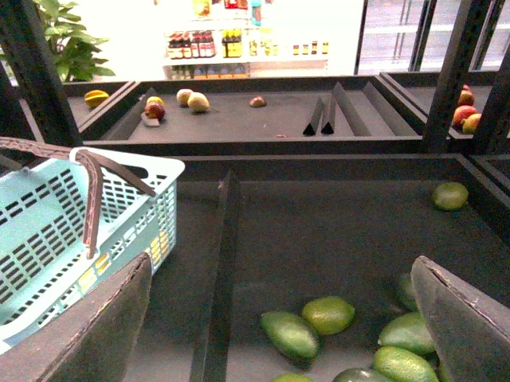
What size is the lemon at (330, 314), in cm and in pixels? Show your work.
Actual size ~ 6.0 cm
Edges: (316, 299), (344, 328)
Apparent size = sqrt((344 - 316)**2 + (328 - 299)**2) = 40 px
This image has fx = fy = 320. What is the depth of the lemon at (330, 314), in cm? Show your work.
Depth = focal length * actual size / apparent size = 320 * 6.0 / 40 = 48.0 cm
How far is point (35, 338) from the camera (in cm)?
6.4
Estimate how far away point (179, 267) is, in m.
0.621
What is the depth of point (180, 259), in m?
0.638
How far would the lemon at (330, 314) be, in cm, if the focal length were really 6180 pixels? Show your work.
Depth = focal length * actual size / apparent size = 6180 * 6.0 / 40 = 927.0 cm
